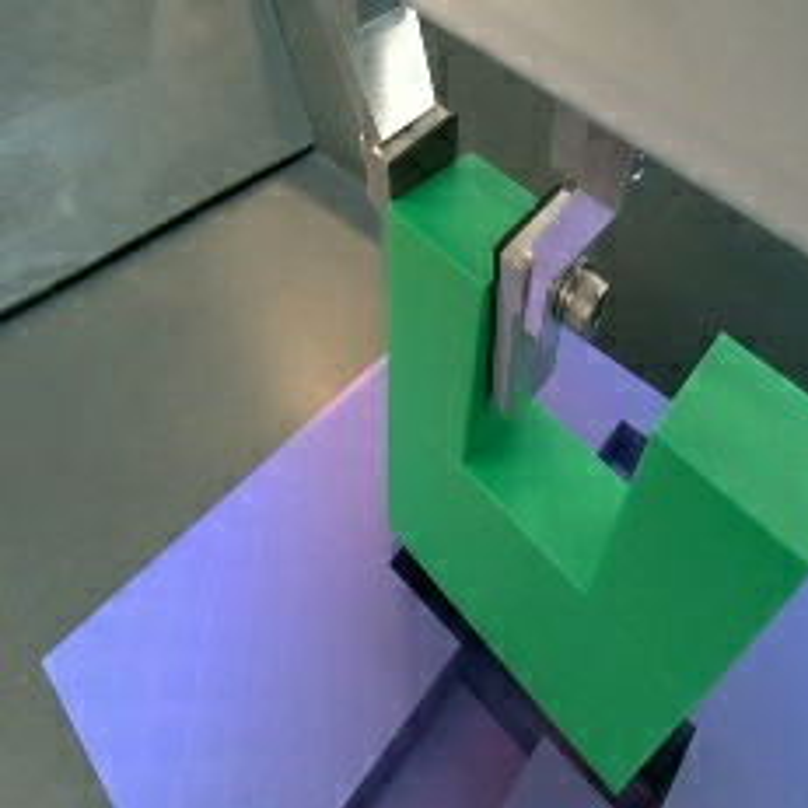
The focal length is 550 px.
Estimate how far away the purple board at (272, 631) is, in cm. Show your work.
Actual size ≈ 9.4 cm
Edges: (187, 536), (381, 752)
Size in pixels = √((381 − 187)² + (752 − 536)²) = 290 px
Distance = focal length × actual size ÷ size in pixels = 550 × 9.4 ÷ 290 = 17.8 cm
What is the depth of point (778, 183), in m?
0.06
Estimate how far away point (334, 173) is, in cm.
44.6
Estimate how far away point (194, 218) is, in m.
0.41
